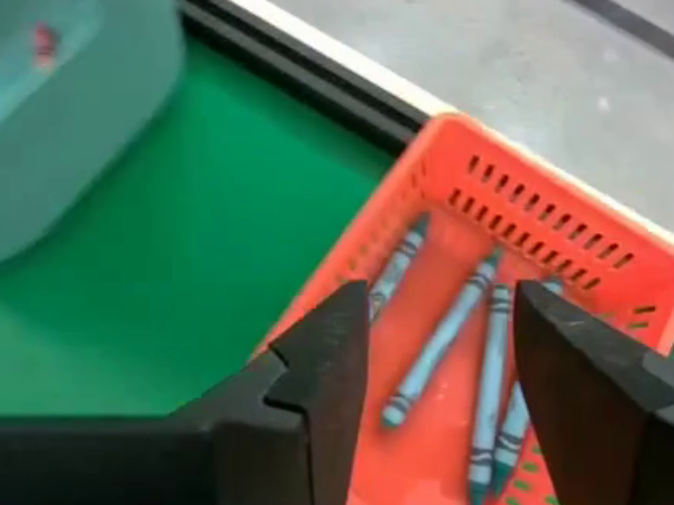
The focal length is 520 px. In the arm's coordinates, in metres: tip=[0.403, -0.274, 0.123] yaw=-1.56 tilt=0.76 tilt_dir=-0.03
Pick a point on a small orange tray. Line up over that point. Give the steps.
Small orange tray: at (535, 226)
Spot straight below the gripper: (415, 371)
Error right in the picture ≈ 0.048 m
Error up in the picture ≈ 0.056 m
Picture right, in the arm's axes = (cos(yaw), sin(yaw)) = (cos(-1.56), sin(-1.56)) = (0.011, -1.000)
Picture up, in the arm's axes = (-sin(yaw), cos(yaw)) = (1.000, 0.011)
Move = error right * picture right + error up * picture up = 0.048 * (0.011, -1.000) + 0.056 * (1.000, 0.011) = (0.057, -0.047) m
Goal = tip + move = (0.403, -0.274) + (0.057, -0.047) = (0.460, -0.321) m
Length of the move = sqrt(0.057^2 + (-0.047)^2) = 0.074 m
Already lined up (within 0.02 m)? 0.074 >= 0.02, so no
